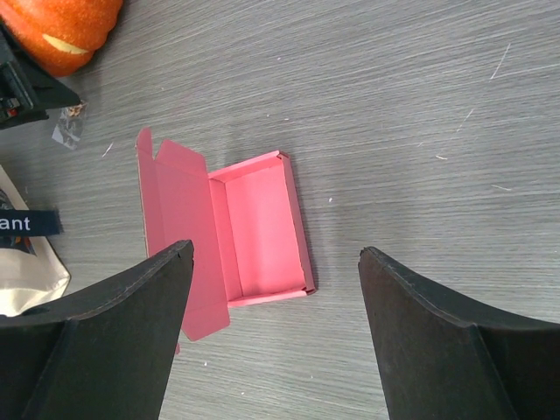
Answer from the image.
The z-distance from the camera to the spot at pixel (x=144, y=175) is 0.245 metres.
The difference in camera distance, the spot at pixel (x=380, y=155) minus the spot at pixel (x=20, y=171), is -0.237 metres.
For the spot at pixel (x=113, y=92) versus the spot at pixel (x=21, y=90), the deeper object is the spot at pixel (x=113, y=92).
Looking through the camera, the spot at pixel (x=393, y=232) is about 0.279 metres away.
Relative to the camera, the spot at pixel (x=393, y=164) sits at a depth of 0.283 metres.
